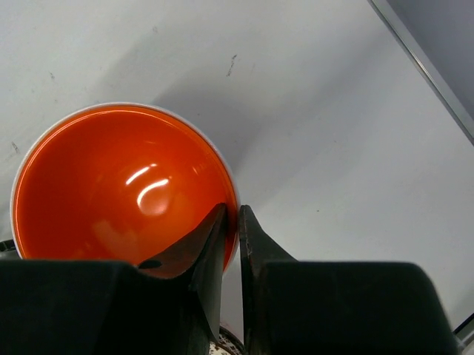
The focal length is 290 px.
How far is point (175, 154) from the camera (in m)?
0.169
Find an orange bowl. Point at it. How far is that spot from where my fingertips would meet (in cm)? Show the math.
Where the fingertips would meet: pixel (232, 212), depth ≈ 14.9 cm
Orange bowl: pixel (122, 177), depth ≈ 17.6 cm
Ahead = object depth - fingertip depth = 17.6 - 14.9 = 2.7 cm
Right of the fingertips ≈ -6.7 cm
Down from the fingertips ≈ -1.7 cm
Total distance = √(ahead² + right² + down²) = √(2.7² + (-6.7)² + (-1.7)²) = 7.4 cm
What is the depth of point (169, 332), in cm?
6.1
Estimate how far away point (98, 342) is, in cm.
3.6
